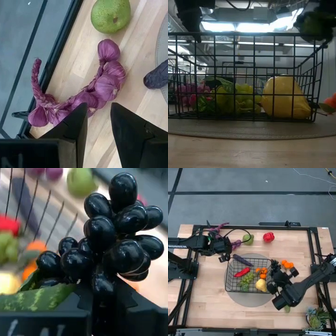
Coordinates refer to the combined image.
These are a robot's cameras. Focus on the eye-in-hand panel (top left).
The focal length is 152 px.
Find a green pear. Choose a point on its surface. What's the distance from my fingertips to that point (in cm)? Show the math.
Where the fingertips would meet: at (98, 111), depth ≈ 11.0 cm
Green pear: at (110, 15), depth ≈ 28.7 cm
Forward = object depth - fingertip depth = 28.7 - 11.0 = 17.7 cm
Right of the fingertips ≈ 4.0 cm
Down from the fingertips ≈ -15.4 cm
Total distance = √(forward² + right² + down²) = √(17.7² + 4.0² + (-15.4)²) = 23.8 cm
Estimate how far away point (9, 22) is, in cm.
220.9
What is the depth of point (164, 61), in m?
0.26
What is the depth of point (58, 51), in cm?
41.4
